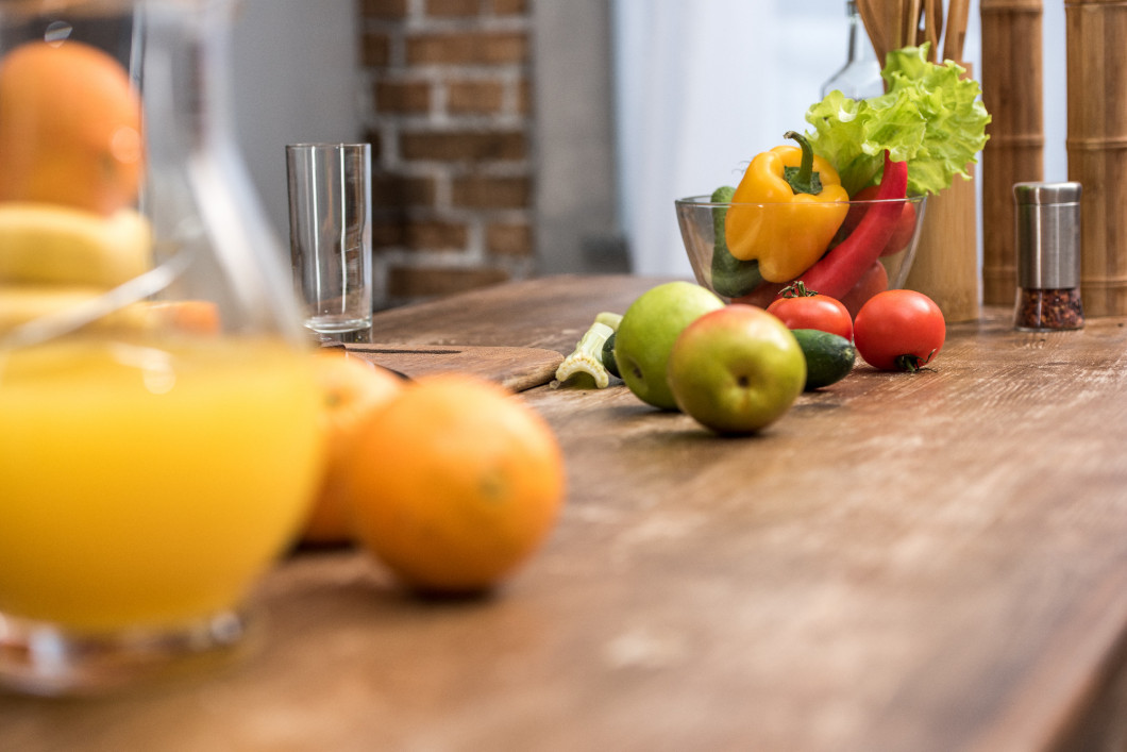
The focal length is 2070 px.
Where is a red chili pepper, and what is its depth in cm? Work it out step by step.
Location: (862, 238)
Endpoints: (823, 295), (907, 166)
Span in the image = √((907 − 823)² + (295 − 166)²) = 154 px
Actual span ≈ 11.0 cm
Distance from the camera = focal length × actual span / span in the image = 2070 × 11.0 / 154 = 147.9 cm
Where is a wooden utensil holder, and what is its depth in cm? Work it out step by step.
Location: (951, 248)
Endpoints: (947, 320), (961, 63)
Span in the image = √((961 − 947)² + (320 − 63)²) = 257 px
Actual span ≈ 20.9 cm
Distance from the camera = focal length × actual span / span in the image = 2070 × 20.9 / 257 = 168.3 cm
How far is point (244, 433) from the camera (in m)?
0.89
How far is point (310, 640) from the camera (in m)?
0.94
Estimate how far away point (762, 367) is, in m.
1.19
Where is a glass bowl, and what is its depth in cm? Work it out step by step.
Location: (785, 228)
Endpoints: (686, 246), (915, 248)
Span in the image = √((915 − 686)² + (248 − 246)²) = 229 px
Actual span ≈ 16.8 cm
Distance from the camera = focal length × actual span / span in the image = 2070 × 16.8 / 229 = 151.9 cm
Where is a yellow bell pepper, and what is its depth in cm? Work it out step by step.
Location: (786, 211)
Endpoints: (761, 273), (809, 145)
Span in the image = √((809 − 761)² + (273 − 145)²) = 137 px
Actual span ≈ 9.8 cm
Distance from the camera = focal length × actual span / span in the image = 2070 × 9.8 / 137 = 148.1 cm
